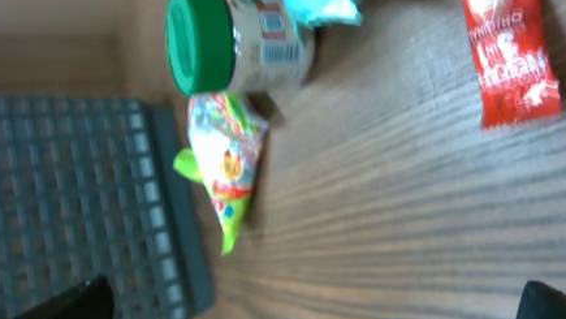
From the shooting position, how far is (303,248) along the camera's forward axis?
34.6cm

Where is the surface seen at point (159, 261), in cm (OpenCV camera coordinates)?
(-16.1, 13.3, 57.5)

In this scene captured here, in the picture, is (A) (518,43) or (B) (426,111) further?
(B) (426,111)

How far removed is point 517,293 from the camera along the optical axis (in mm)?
180

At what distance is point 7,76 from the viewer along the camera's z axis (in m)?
0.948

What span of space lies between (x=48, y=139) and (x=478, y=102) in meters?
0.532

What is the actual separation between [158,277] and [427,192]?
17.49 inches

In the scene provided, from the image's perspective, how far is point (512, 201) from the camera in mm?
176

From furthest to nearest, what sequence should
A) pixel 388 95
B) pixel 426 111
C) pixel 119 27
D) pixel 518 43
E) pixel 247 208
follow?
pixel 119 27, pixel 247 208, pixel 388 95, pixel 426 111, pixel 518 43

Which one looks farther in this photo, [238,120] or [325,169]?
[238,120]

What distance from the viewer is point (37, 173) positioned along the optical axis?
53.6cm

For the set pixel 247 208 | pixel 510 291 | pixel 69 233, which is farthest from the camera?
pixel 69 233

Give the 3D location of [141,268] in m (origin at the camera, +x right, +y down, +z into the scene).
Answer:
(-0.180, 0.140, 0.561)

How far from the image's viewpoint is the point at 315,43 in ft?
0.948

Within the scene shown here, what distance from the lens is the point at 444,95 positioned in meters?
0.199

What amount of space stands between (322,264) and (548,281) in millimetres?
179

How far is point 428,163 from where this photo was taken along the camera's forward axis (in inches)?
8.43

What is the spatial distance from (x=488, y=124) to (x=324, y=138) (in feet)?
0.454

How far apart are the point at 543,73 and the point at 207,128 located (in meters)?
0.301

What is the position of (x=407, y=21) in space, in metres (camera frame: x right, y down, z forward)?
(0.065, -0.072, 0.213)

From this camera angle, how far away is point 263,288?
433mm

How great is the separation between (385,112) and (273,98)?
13.6 centimetres

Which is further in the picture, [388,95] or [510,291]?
[388,95]
